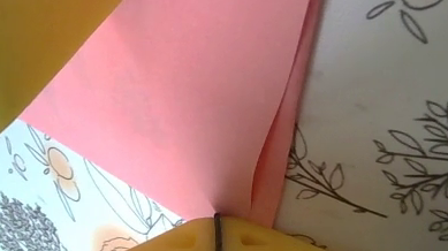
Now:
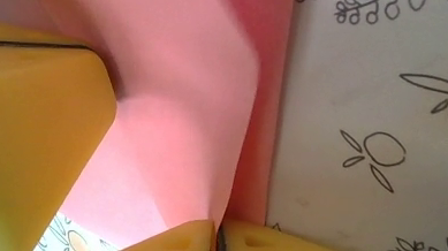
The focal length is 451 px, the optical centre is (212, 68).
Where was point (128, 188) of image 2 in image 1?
[113, 84]
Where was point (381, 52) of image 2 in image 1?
out of view
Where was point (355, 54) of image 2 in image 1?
out of view
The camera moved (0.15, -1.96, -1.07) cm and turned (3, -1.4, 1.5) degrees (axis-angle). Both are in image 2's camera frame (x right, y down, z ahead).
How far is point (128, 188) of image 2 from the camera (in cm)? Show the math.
Same point in image 1: (113, 84)
Lens distortion: small
With the camera's turn undone = (113, 84) rotated by (-3, 1.4, -1.5) degrees = (125, 110)
Shift in y = 110 - 188 = -78 px
Pixels from centre = 110 - 68 = 42 px
Depth = (focal length * move down - pixels from centre * move ahead) / shift = (451 * (-1.96) - 42 * (-1.07)) / (-78) = (-883.96 - (-44.94)) / (-78) = -839.02 / (-78) = 10.8 cm
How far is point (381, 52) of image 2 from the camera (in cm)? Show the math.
Same point in image 1: out of view, so can't triangulate
Depth by eye: about 6.1 cm
